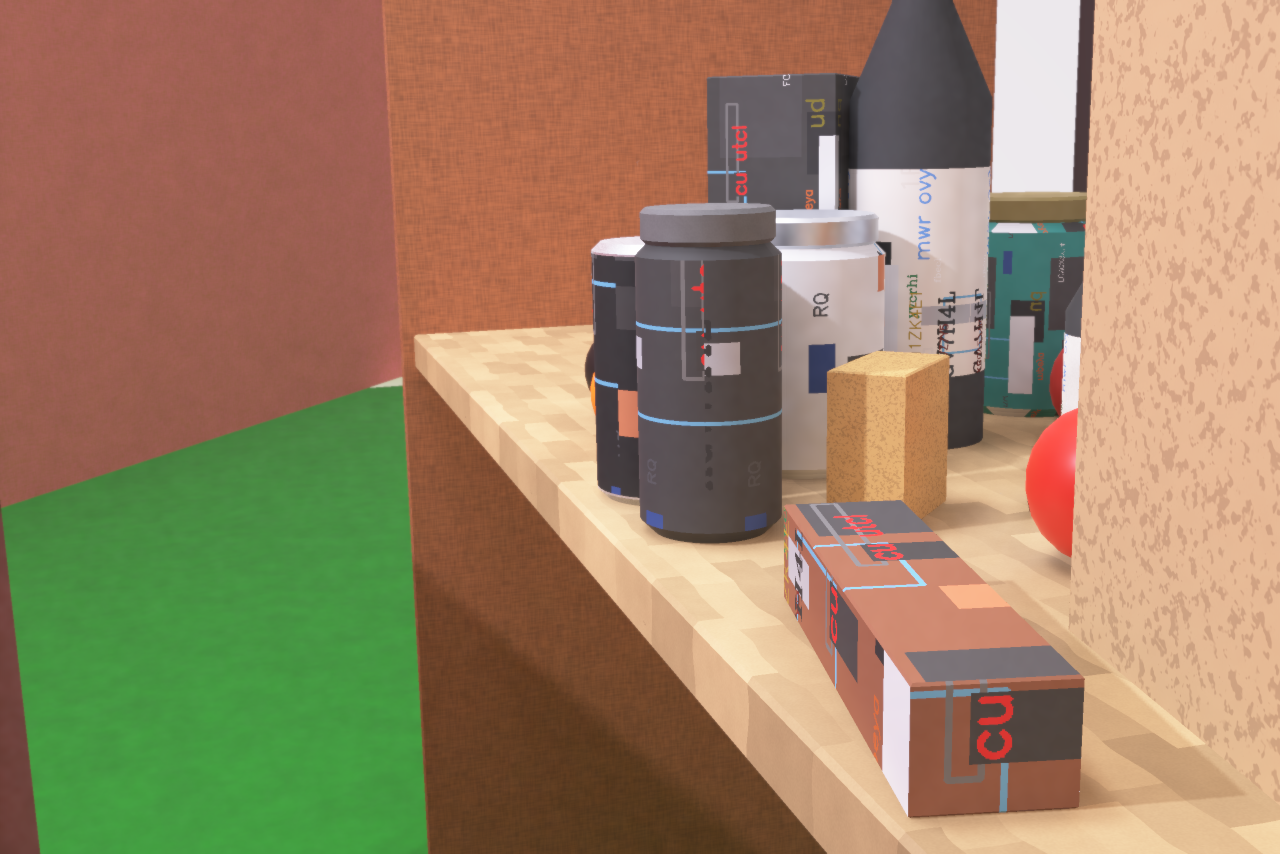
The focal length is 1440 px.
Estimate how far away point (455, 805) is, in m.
1.365
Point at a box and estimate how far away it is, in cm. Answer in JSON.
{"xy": [888, 430], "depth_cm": 61.4}
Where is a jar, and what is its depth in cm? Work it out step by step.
Pixel: (709, 371)
Opposite edges: (708, 203), (708, 542)
Span in the image = 542 - 203 = 339 px
Actual span ≈ 14.1 cm
Distance = focal length * actual span / span in the image = 1440 * 14.1 / 339 = 59.9 cm
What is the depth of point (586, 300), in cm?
130.6
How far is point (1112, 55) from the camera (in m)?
0.446
